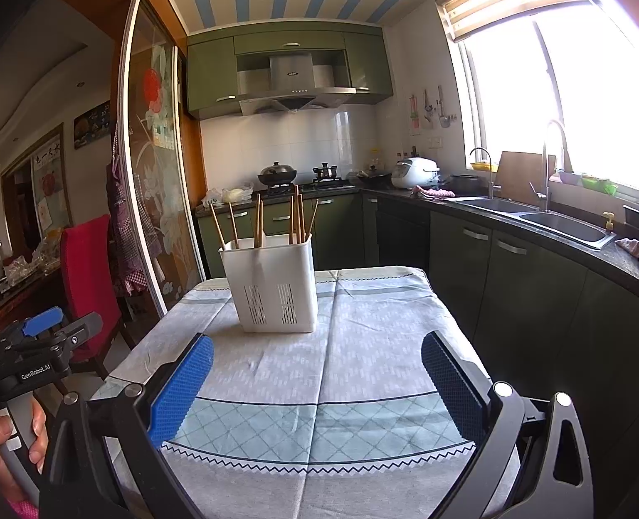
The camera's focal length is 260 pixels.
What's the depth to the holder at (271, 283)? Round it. 0.39 meters
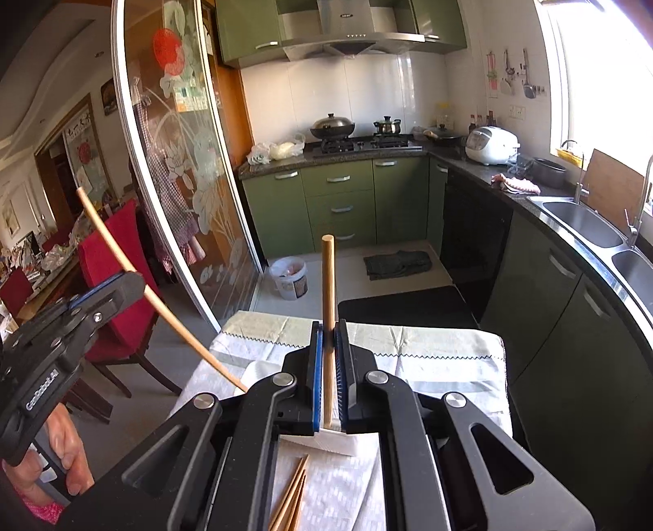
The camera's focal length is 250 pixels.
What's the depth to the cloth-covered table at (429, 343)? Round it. 0.44 meters
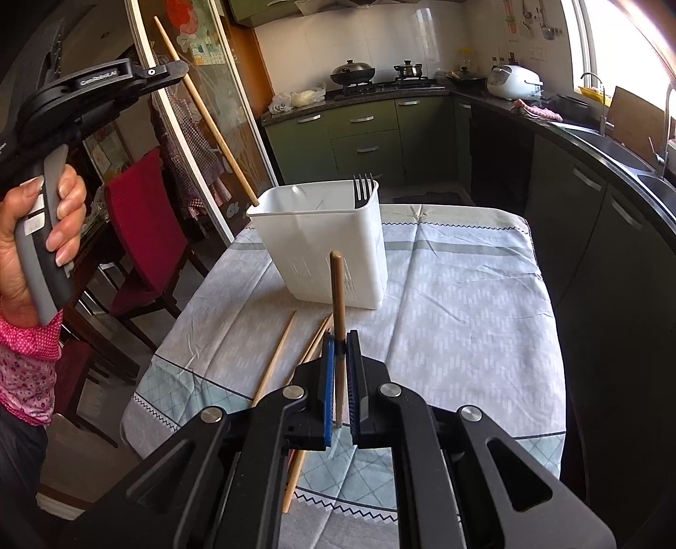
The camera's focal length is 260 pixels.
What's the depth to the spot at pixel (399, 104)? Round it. 1.36 meters
